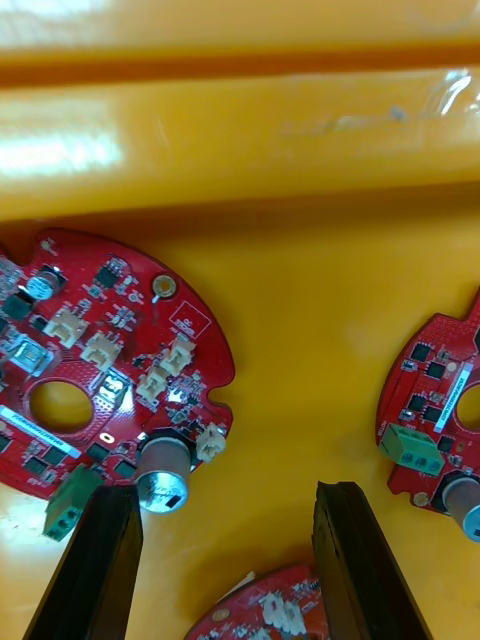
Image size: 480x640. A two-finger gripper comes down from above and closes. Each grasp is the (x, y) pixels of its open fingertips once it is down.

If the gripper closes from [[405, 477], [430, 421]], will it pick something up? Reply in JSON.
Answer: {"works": true}

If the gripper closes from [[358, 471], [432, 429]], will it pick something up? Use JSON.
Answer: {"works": false, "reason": "slips"}

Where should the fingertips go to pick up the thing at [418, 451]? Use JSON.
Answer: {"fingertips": [[396, 482], [428, 414]]}

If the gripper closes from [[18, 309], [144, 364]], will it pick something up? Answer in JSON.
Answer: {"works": true}

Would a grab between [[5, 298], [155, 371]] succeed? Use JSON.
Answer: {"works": true}

